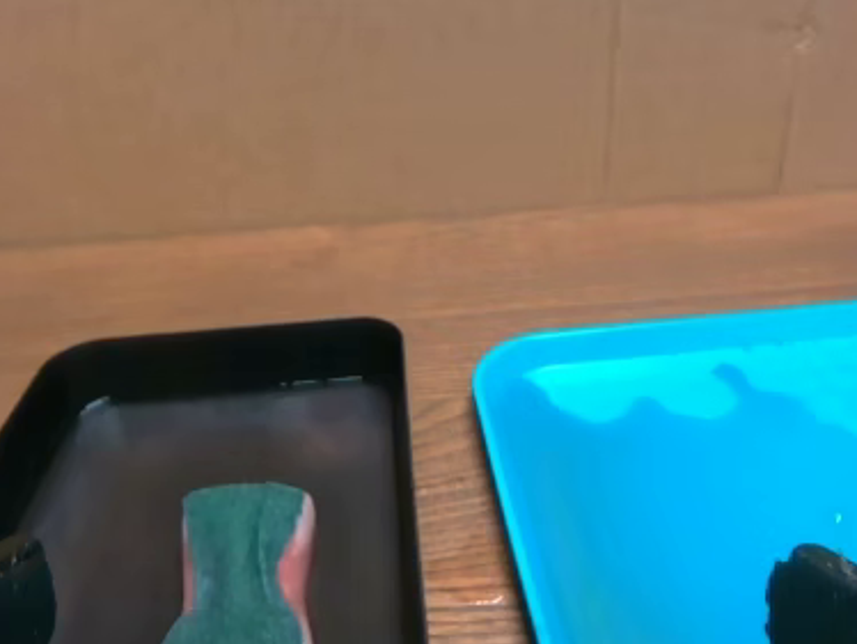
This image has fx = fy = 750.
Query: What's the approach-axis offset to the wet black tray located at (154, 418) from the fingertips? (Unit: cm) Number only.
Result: 26.2
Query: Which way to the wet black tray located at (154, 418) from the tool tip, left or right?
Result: left
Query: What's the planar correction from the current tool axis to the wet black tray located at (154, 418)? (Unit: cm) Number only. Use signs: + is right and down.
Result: [-14.0, 15.1]
